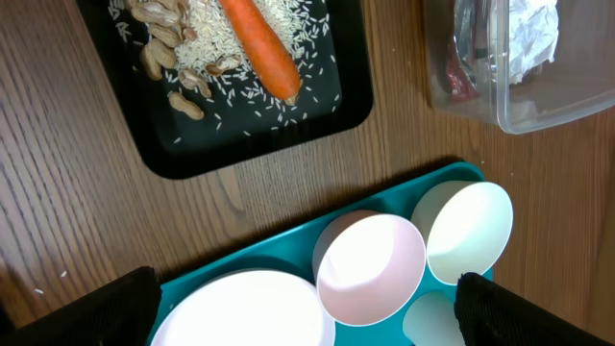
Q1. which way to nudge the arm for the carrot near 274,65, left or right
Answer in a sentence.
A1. Aligning the TCP with the carrot near 274,65 requires a shift to the left.

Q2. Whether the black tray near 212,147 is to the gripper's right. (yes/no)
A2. No

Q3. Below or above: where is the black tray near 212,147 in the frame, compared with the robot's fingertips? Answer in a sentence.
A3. In the frame, the black tray near 212,147 is above the robot's fingertips.

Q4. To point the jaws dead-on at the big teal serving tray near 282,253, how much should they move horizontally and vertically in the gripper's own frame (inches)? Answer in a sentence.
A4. Aligning the claw with the big teal serving tray near 282,253 in the gripper's frame takes 1.0 in to the left and 5.4 in down.

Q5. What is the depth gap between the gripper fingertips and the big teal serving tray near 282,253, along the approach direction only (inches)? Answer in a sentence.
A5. The forward distance from the fingertips along the gripper's axis to the big teal serving tray near 282,253 is 6.9 in.

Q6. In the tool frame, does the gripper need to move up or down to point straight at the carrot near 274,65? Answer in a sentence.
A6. For pointing at the carrot near 274,65, the required vertical shift in the tool frame is up.

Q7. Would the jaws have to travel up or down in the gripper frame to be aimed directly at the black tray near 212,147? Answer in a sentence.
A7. To aim directly at the black tray near 212,147, the end effector must shift, in its own frame, down.

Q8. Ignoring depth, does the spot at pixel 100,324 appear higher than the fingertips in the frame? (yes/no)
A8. No.

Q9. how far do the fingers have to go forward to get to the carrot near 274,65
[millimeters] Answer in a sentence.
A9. Along where the gripper points, the separation between its tips and the carrot near 274,65 is 177 mm.

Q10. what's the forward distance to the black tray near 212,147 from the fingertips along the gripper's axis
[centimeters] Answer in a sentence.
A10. Only counting the approach direction, the black tray near 212,147 is forward of the fingertip plane by 17.7 cm.

